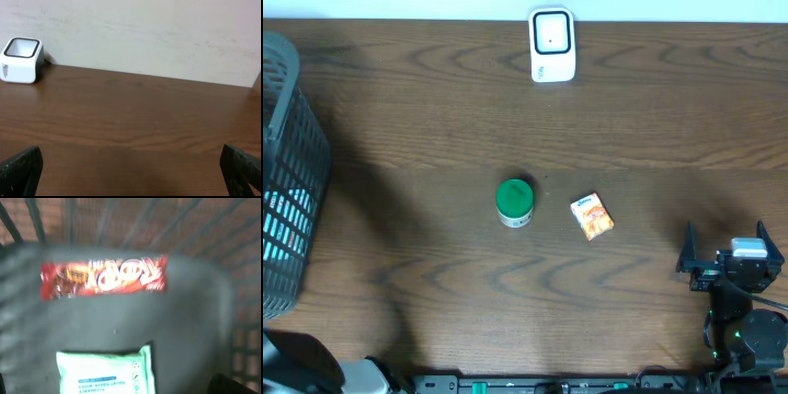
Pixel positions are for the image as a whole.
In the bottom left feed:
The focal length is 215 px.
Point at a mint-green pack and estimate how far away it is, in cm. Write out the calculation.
Location: (106, 381)
Endpoints: (60, 384), (153, 377)
Size in the image = sqrt((153 - 60)^2 + (384 - 377)^2) = 93 px
Physical size: about 12.7 cm
Depth = focal length * physical size / size in the image = 215 * 12.7 / 93 = 29.4 cm
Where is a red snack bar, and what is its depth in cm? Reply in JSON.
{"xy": [103, 279], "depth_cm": 29.4}
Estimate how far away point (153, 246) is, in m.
0.286
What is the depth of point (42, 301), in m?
0.294
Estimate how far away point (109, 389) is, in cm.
28.1
